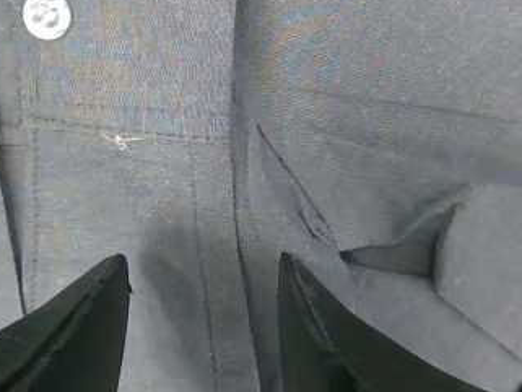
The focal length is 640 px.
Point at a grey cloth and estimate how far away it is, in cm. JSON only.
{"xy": [337, 82], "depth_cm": 16.5}
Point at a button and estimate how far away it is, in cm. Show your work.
Position in the image: (44, 10)
Endpoints: (23, 15), (70, 15)
Size in pixels = 70 − 23 = 47 px
Actual size ≈ 1.2 cm
Depth = focal length × actual size / size in pixels = 640 × 1.2 / 47 = 16.3 cm
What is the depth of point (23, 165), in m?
0.17
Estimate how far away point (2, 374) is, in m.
0.08
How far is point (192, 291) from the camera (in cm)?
17.2
